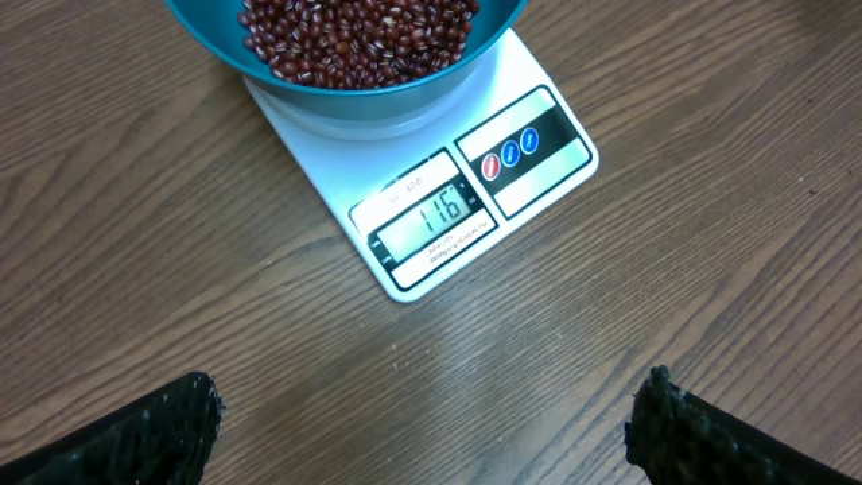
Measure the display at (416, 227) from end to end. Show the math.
Actual size ≈ 5.1 cm
Edges: (387, 248), (461, 197)
Apparent size = √((461 − 387)² + (248 − 197)²) = 90 px
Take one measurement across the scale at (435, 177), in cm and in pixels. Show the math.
Actual size ≈ 15.0 cm
Edges: (323, 197), (531, 55)
Apparent size = √((531 − 323)² + (197 − 55)²) = 252 px
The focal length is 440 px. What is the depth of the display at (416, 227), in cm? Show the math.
Distance from the camera = focal length × actual size ÷ apparent size = 440 × 5.1 ÷ 90 = 24.9 cm
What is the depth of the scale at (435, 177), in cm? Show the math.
Distance from the camera = focal length × actual size ÷ apparent size = 440 × 15.0 ÷ 252 = 26.2 cm
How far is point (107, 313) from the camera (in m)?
0.244
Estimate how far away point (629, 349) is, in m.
0.262
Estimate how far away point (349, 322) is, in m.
0.252
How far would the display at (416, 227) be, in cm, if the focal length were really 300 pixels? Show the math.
Distance from the camera = focal length × actual size ÷ apparent size = 300 × 5.1 ÷ 90 = 17.0 cm
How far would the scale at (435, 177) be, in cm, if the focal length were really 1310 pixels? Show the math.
Distance from the camera = focal length × actual size ÷ apparent size = 1310 × 15.0 ÷ 252 = 78.0 cm
